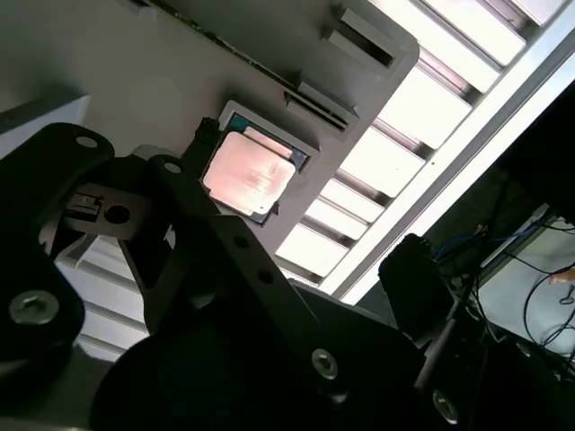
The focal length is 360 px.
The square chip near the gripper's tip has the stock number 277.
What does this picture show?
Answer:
A black robot gripper reaches toward a square chip with a shiny metal top on a grey surface, with a row of bright slots beside it and loose cables at the right.
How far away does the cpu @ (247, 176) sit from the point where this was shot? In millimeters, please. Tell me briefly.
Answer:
The camera is separated from the cpu @ (247, 176) by 203 mm.
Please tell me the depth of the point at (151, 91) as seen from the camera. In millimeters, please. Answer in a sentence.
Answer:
Relative to the camera, the point at (151, 91) sits at a depth of 193 mm.
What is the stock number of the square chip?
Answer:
The stock number of the square chip is 277.
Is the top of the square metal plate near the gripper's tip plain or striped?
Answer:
Plain
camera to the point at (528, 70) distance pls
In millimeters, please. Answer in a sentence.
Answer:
The picture puts the point at (528, 70) at a depth of 193 mm.
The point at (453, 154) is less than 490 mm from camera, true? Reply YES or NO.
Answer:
YES
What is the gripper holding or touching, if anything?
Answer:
A square metal-topped chip
